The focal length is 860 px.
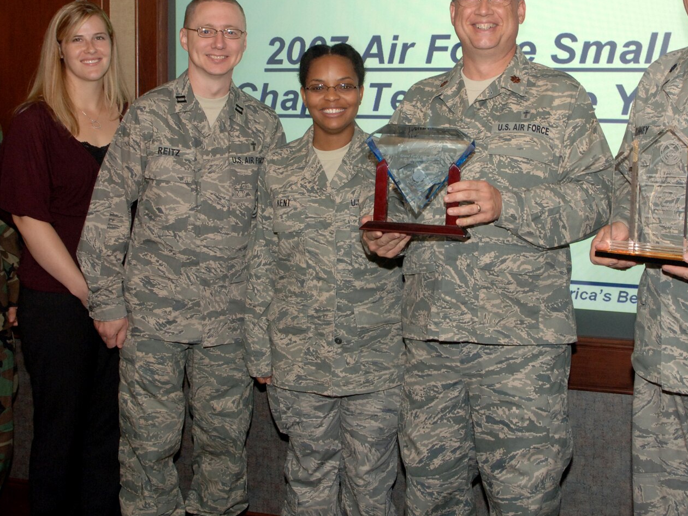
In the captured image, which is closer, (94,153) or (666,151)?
(666,151)

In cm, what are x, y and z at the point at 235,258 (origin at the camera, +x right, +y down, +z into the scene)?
(-33, 0, 258)

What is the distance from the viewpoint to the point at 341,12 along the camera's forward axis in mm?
2922

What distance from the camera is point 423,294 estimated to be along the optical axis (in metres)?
2.32

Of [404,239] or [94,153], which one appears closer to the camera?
[404,239]

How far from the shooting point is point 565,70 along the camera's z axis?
8.87 ft

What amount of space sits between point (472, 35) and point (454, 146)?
0.31m

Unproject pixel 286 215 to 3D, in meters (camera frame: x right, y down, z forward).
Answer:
(-0.16, -0.12, 2.47)

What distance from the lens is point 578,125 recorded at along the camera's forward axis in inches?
87.9

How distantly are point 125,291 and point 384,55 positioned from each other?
45.3 inches

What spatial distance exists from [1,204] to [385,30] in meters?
1.35

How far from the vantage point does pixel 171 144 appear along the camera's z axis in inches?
99.7

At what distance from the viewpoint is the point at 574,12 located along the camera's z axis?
2.67m

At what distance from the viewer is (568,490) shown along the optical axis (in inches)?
108

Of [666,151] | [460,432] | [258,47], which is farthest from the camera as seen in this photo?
[258,47]

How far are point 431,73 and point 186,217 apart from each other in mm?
948

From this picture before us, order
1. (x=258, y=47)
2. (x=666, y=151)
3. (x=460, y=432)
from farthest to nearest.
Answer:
(x=258, y=47), (x=460, y=432), (x=666, y=151)

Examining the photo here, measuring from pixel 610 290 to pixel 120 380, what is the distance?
154 cm

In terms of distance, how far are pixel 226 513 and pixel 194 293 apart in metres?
0.71

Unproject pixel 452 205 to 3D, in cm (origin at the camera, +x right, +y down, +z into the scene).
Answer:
(26, -13, 206)

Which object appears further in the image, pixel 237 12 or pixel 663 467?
pixel 237 12

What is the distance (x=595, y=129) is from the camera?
224 cm

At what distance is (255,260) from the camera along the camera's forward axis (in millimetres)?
2522
